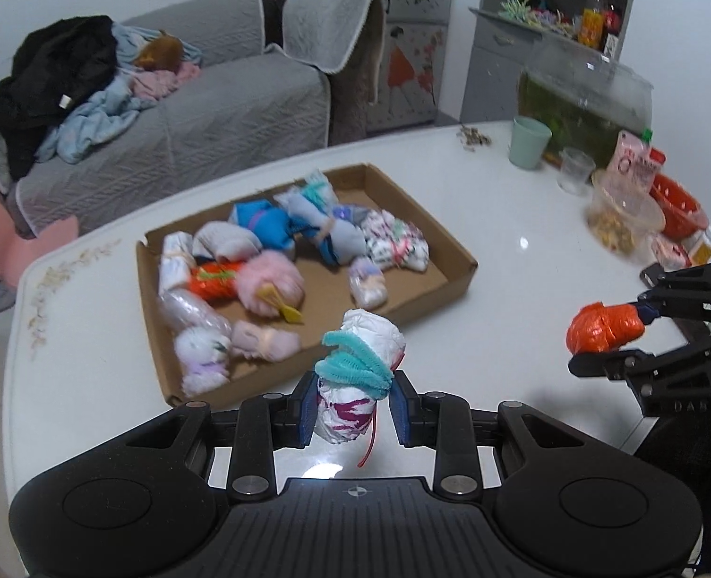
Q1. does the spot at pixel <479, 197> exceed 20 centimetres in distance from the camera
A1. yes

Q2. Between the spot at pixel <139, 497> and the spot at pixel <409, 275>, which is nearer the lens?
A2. the spot at pixel <139, 497>

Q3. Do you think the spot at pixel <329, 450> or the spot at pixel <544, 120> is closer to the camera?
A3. the spot at pixel <329, 450>

